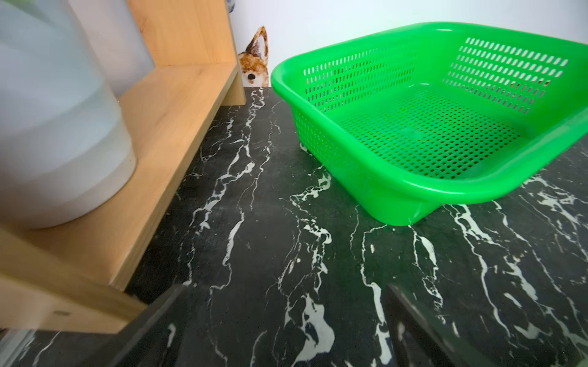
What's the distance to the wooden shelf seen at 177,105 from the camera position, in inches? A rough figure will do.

~10 inches

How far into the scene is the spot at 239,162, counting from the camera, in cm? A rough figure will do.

~29 centimeters

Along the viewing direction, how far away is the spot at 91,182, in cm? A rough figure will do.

~14 centimeters

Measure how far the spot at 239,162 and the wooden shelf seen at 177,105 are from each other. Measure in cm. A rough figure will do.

~10 centimeters

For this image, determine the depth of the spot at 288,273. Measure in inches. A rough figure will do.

~8 inches

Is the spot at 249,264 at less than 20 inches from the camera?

yes

